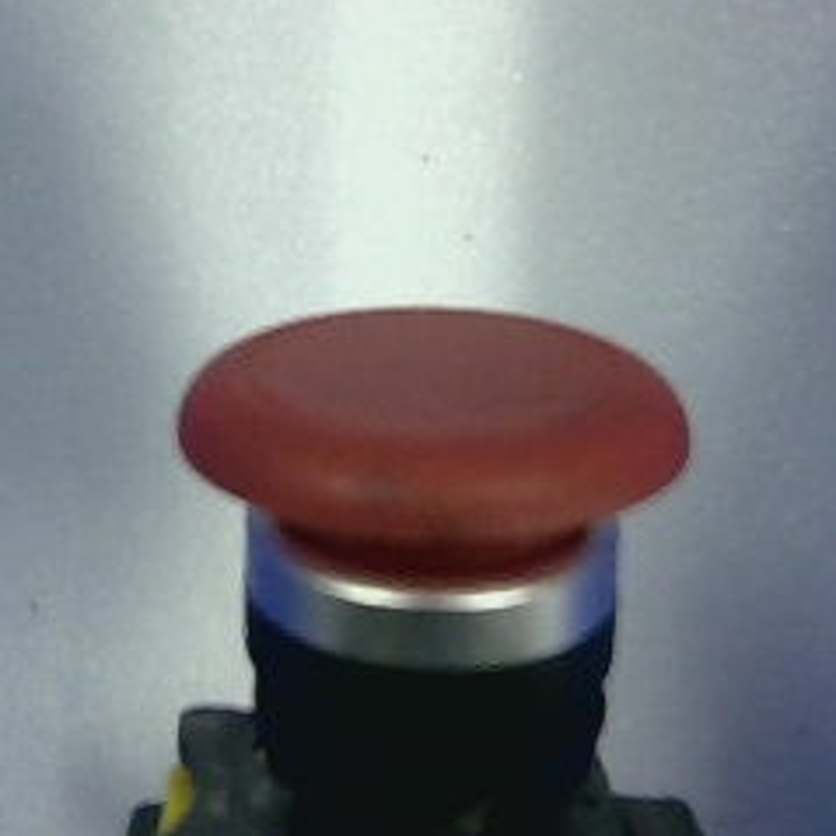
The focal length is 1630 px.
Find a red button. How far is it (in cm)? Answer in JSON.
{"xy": [414, 438], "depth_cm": 12.9}
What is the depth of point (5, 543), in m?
0.218
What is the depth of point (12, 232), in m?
0.208
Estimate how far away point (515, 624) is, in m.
0.128
